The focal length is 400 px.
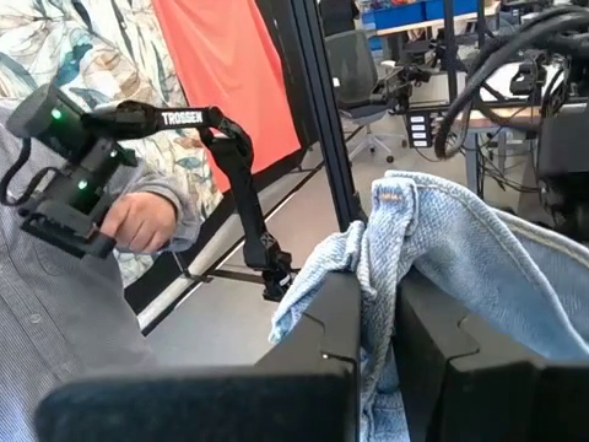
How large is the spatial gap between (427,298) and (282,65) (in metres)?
3.833

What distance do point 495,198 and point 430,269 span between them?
244.6cm

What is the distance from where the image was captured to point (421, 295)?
0.261ft

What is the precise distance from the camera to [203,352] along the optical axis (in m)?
2.111

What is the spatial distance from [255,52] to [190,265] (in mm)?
1843

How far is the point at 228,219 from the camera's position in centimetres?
335.5

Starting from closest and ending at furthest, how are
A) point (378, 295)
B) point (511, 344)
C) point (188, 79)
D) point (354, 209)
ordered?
point (511, 344) < point (378, 295) < point (354, 209) < point (188, 79)

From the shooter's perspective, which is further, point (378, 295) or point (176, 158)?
point (176, 158)

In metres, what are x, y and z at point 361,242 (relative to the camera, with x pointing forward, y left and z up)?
(0.098, -0.017, -0.005)

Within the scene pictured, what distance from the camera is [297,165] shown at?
4.085 metres

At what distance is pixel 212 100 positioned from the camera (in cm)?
304.3

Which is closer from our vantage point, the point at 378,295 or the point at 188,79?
the point at 378,295

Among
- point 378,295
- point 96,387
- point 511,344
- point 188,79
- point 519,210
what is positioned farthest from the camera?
point 188,79

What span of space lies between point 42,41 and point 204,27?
4.070 feet

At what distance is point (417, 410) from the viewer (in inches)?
2.90

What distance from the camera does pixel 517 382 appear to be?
0.040 meters

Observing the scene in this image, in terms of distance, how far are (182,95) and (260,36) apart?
3.326 feet

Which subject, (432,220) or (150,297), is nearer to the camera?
(432,220)

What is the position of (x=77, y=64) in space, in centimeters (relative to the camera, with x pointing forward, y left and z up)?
(211.3, 110.5, 80.5)

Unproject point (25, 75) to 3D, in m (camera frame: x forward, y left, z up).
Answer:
(1.934, 1.245, 0.677)

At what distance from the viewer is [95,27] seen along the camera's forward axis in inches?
86.72

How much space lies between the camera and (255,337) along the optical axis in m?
2.104

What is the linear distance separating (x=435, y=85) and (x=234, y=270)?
1707mm
